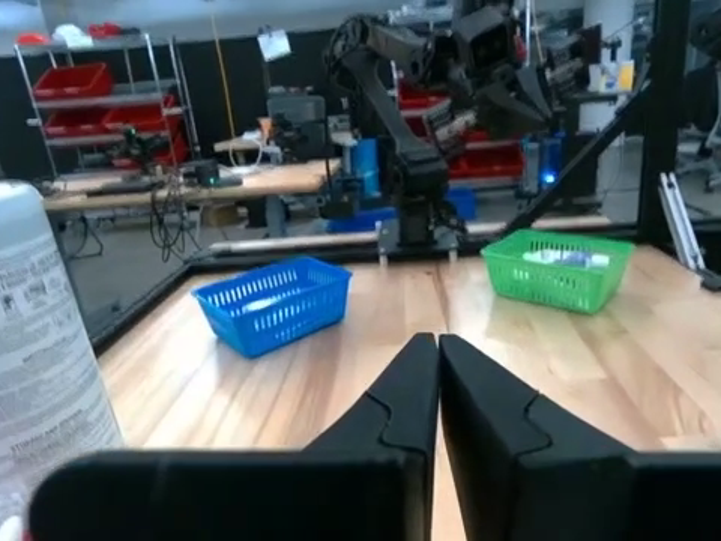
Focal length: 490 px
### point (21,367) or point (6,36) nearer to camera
Point (21,367), I think.

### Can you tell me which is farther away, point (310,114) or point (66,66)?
It's point (66,66).

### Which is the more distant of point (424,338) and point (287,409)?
Point (287,409), I'd say.

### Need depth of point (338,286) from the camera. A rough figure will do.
Roughly 557 millimeters.

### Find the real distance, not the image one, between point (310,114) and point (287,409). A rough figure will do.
Somewhere around 3101 millimeters.

